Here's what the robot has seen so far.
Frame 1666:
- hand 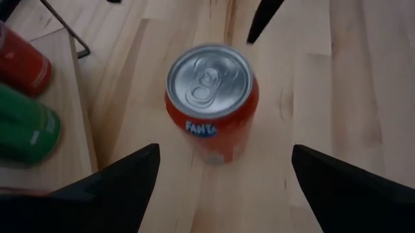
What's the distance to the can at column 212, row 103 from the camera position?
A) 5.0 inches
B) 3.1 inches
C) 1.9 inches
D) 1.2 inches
A
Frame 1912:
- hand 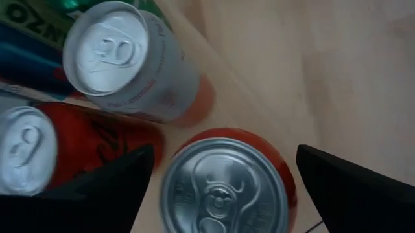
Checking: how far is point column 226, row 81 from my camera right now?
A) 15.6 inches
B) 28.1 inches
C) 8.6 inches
C
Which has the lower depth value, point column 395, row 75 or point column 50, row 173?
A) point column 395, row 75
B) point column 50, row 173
B
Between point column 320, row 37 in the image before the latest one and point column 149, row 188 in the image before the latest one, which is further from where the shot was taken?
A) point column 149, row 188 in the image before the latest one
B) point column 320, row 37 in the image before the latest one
B
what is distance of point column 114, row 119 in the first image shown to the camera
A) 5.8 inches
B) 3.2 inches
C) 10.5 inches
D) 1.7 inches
C
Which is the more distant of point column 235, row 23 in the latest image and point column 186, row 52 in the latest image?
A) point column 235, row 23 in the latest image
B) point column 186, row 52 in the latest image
A
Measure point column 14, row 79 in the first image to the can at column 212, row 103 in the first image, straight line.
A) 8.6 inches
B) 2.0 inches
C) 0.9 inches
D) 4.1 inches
A
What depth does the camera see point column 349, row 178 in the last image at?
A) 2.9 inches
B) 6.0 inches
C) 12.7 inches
A
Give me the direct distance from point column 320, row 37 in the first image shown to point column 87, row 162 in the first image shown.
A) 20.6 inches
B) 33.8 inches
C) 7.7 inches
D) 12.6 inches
D
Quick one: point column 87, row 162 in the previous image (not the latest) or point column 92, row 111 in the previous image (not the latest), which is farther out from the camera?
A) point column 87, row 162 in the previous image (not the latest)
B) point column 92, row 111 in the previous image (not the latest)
B
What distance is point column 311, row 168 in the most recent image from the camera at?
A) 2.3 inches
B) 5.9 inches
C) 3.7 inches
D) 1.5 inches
C
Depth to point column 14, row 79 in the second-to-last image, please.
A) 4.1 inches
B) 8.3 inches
B
